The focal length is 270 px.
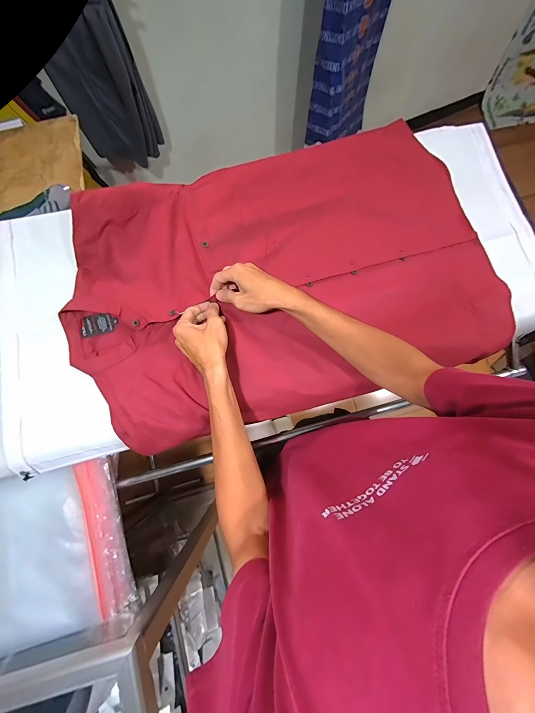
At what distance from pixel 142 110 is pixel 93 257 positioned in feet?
2.834

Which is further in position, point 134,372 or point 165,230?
point 165,230

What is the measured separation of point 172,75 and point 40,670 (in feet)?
5.874

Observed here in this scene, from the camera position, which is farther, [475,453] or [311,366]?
[311,366]

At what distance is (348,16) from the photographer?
94.6 cm

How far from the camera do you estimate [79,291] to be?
0.481 meters

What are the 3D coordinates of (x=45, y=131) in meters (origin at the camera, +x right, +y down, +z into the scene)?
(-0.555, -0.563, 0.669)

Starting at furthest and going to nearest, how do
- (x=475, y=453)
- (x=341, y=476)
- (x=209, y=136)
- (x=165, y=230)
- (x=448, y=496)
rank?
(x=209, y=136) → (x=165, y=230) → (x=341, y=476) → (x=475, y=453) → (x=448, y=496)

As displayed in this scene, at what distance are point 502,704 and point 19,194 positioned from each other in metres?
1.027

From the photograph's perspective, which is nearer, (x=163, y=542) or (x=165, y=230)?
(x=165, y=230)

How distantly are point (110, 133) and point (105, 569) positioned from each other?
54.58 inches

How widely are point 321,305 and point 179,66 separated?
141.2cm

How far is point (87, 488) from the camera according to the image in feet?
1.626

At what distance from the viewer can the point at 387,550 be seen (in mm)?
179

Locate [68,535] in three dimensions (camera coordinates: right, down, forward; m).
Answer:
(-0.370, 0.333, 0.499)

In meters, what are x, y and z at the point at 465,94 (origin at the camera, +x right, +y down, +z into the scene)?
(1.199, -1.587, 1.620)

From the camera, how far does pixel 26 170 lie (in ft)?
2.148

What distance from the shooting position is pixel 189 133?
4.283 feet

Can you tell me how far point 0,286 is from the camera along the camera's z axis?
48.4 centimetres

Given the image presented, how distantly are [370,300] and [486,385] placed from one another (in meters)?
0.252

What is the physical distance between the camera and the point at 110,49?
0.776 meters

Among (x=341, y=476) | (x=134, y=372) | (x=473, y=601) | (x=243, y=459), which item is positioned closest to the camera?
(x=473, y=601)

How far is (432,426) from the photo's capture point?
0.991ft
